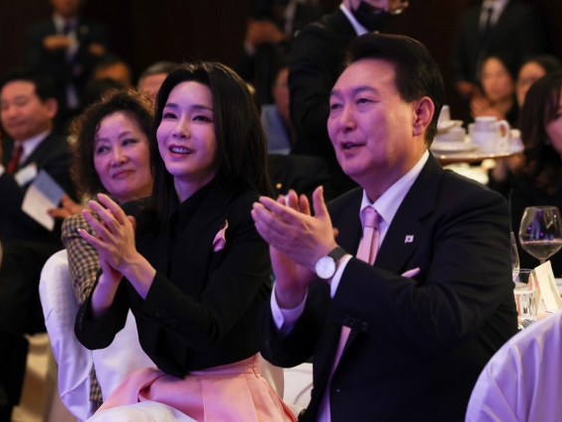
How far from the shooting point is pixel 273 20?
12672 millimetres

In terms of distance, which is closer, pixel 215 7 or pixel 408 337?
pixel 408 337

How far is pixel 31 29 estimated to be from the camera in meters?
13.9

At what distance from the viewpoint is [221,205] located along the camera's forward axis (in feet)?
12.7

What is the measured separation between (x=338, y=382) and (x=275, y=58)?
893 cm

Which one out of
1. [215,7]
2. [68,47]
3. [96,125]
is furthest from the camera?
[215,7]

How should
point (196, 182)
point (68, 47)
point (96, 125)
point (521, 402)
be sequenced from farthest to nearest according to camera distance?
point (68, 47)
point (96, 125)
point (196, 182)
point (521, 402)

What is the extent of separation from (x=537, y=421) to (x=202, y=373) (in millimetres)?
1073

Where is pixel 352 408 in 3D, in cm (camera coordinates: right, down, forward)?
(13, 35, 312)

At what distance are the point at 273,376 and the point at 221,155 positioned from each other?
0.71m

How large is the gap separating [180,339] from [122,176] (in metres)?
1.37

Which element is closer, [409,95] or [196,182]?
[409,95]

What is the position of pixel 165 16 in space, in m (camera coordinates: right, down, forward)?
(-1.16, -1.95, 17.58)

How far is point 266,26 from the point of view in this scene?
1227cm

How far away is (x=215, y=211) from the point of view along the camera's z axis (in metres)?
3.86

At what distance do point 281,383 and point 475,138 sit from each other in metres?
2.17

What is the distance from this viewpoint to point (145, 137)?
4989mm

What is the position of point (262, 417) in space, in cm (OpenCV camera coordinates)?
(-4, 43, 364)

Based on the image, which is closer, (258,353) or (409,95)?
(409,95)

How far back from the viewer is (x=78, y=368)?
187 inches

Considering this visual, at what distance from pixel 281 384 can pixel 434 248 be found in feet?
4.60

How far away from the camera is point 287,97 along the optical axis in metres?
9.42

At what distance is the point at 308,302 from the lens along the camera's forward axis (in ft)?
11.1
